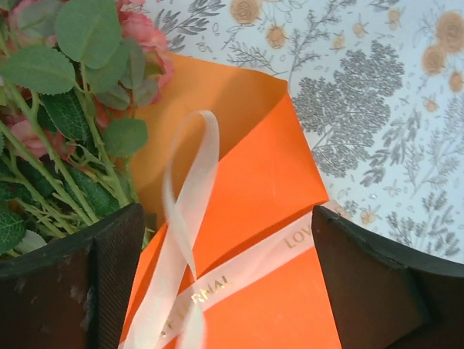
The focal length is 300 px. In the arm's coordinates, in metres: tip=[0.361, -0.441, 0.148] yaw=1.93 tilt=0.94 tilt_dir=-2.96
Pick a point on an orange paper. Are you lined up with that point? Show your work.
Orange paper: at (269, 184)
Where the gripper would land if lowered vertically: (201, 201)
Offset right in the image ≈ 0.057 m
Offset up in the image ≈ 0.014 m
Image right, in the arm's axes = (cos(yaw), sin(yaw)) = (cos(1.93), sin(1.93)) = (-0.352, 0.936)
Image up, in the arm's axes = (-sin(yaw), cos(yaw)) = (-0.936, -0.352)
Move = offset right × image right + offset up × image up = 0.057 × (-0.352, 0.936) + 0.014 × (-0.936, -0.352) = (-0.033, 0.048) m
Goal = tip + move = (0.361, -0.441) + (-0.033, 0.048) = (0.328, -0.393) m
Length of the move = √((-0.033)² + 0.048²) = 0.058 m
Lined up (within 0.02 m)? 0.058 ≥ 0.02, so no
